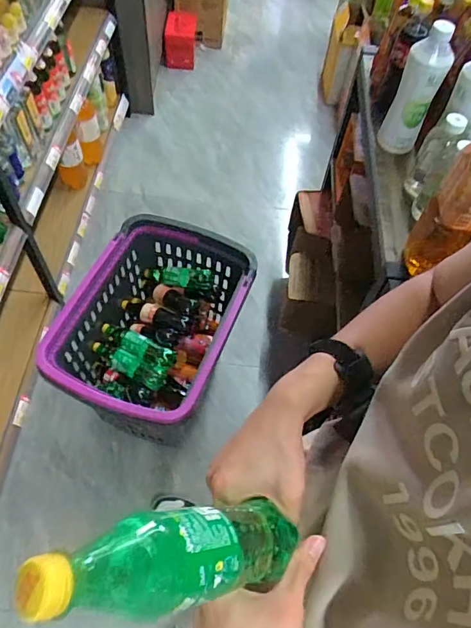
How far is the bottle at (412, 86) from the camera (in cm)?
107.7
